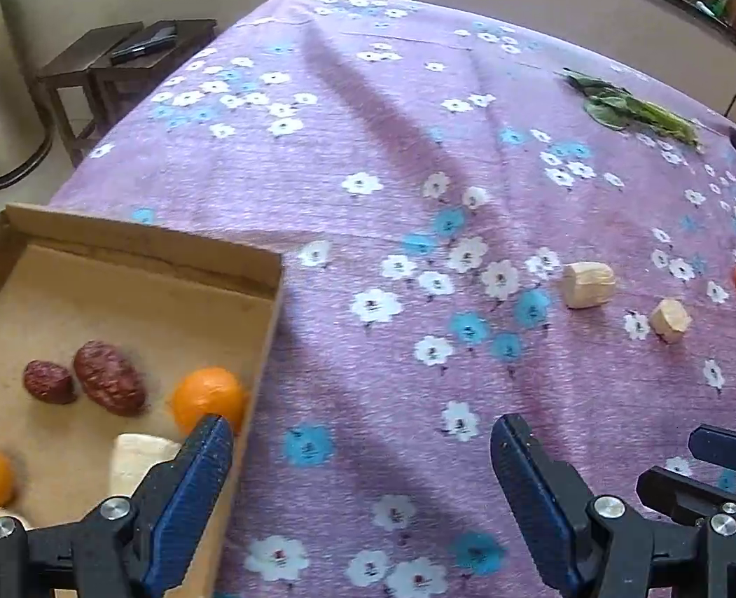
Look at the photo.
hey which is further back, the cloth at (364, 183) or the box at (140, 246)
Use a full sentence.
Measured from the camera, the farther of the cloth at (364, 183) and the box at (140, 246) is the cloth.
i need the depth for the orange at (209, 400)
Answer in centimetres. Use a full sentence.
The depth at the orange at (209, 400) is 17.4 cm.
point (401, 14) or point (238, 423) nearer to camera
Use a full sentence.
Of point (401, 14) and point (238, 423), the camera is closer to point (238, 423).
